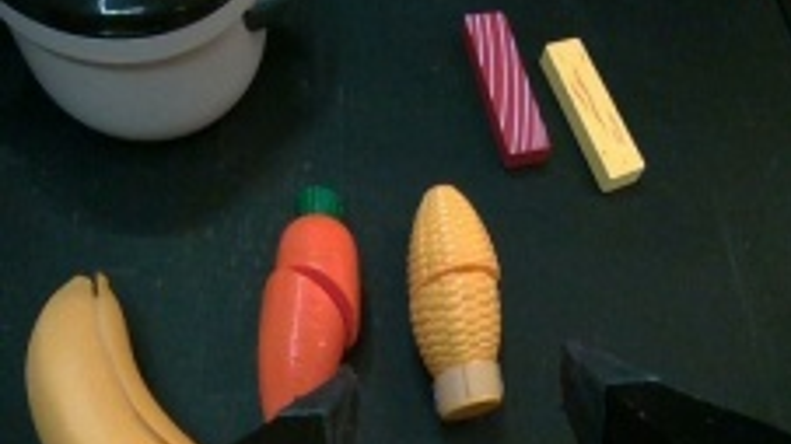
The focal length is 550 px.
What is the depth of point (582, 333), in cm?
26.4
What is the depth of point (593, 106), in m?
0.303
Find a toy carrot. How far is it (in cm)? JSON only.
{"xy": [309, 305], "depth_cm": 20.1}
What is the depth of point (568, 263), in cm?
27.7
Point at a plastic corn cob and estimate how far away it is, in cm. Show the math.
Pixel: (456, 295)
Endpoints: (412, 305), (499, 300)
Span in pixels = sqrt((499 - 412)^2 + (305 - 300)^2) = 87 px
True span: about 3.5 cm
Depth = focal length * true span / span in pixels = 550 * 3.5 / 87 = 22.1 cm
